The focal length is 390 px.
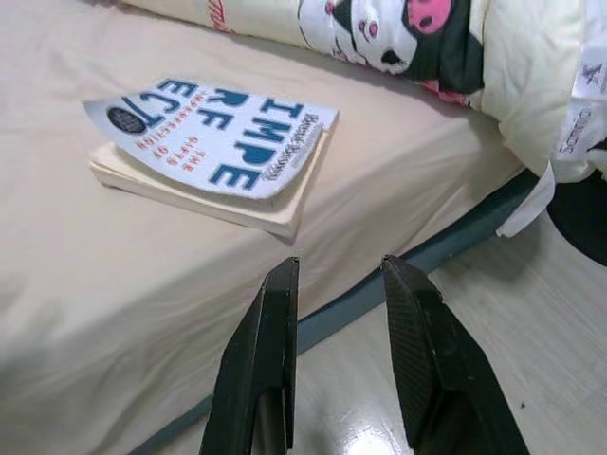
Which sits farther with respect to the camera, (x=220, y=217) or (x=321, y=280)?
(x=321, y=280)

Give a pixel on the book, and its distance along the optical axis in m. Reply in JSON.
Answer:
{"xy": [213, 142], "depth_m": 0.363}

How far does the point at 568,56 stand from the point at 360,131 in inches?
7.15

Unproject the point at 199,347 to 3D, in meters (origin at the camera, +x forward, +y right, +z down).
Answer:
(0.390, -0.105, 0.123)

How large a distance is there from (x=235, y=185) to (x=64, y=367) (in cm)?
20.4

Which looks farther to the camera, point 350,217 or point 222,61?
point 222,61

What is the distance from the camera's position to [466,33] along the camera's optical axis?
350mm

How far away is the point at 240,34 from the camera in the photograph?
0.482m

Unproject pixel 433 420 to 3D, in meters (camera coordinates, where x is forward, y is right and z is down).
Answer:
(0.073, 0.024, 0.037)

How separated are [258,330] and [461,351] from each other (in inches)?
1.53

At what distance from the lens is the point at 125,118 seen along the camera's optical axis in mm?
355

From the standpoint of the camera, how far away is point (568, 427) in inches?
25.03

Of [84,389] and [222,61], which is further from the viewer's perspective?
[222,61]

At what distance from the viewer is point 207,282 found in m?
0.341

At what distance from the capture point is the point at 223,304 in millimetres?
361

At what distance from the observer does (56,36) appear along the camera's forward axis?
522mm

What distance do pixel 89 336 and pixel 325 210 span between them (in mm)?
227

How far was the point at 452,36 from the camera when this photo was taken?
35.2cm
